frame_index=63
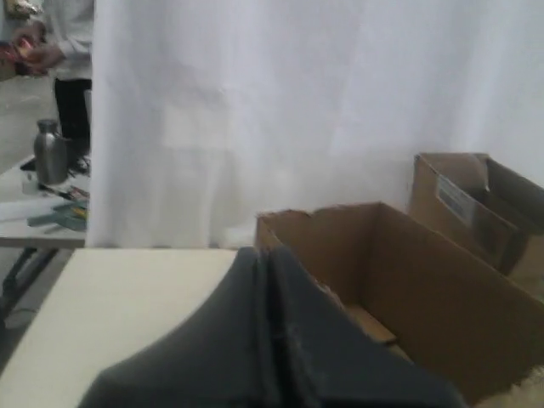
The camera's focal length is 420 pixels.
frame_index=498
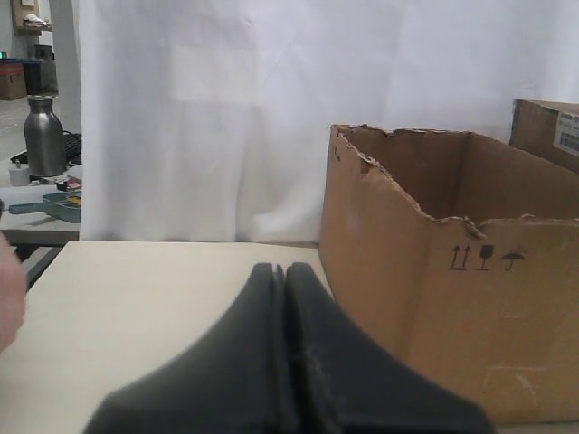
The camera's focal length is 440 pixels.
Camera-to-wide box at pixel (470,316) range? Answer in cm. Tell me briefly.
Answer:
Its depth is about 32.9 cm.
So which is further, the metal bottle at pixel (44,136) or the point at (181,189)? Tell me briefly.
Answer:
The metal bottle at pixel (44,136), it's more distant.
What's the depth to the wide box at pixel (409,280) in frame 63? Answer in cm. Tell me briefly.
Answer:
It's roughly 56.2 cm from the lens.
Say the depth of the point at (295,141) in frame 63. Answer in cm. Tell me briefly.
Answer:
About 74.0 cm from the camera.
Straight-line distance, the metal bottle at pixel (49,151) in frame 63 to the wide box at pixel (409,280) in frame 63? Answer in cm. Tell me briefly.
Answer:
Best guess: 91.1 cm.
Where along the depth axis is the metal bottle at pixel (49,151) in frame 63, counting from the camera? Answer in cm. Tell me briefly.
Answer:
It's 105.5 cm away.
